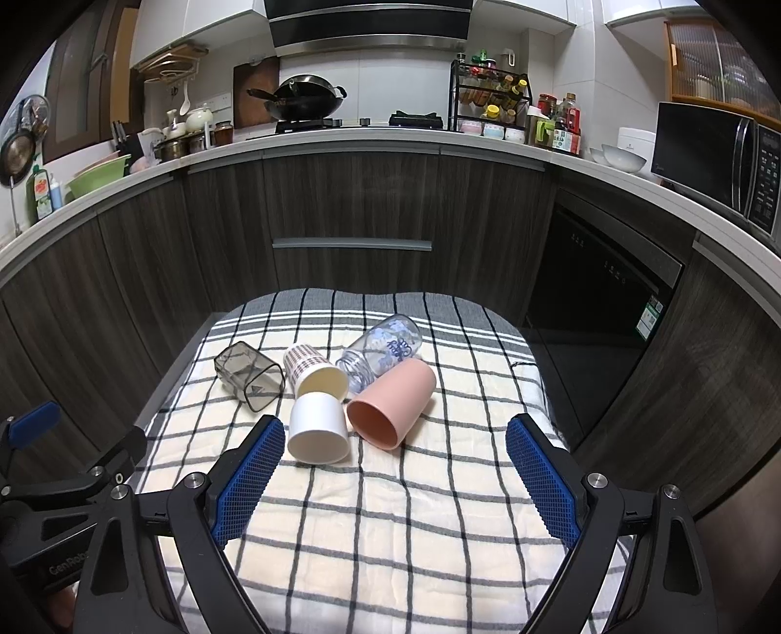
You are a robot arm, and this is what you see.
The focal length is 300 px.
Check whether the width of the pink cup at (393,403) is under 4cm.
Nope.
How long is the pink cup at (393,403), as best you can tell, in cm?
12.1
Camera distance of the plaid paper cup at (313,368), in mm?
348
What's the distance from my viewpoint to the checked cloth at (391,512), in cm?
27.4
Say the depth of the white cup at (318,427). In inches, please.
11.2
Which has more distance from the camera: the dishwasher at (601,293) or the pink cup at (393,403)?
dishwasher
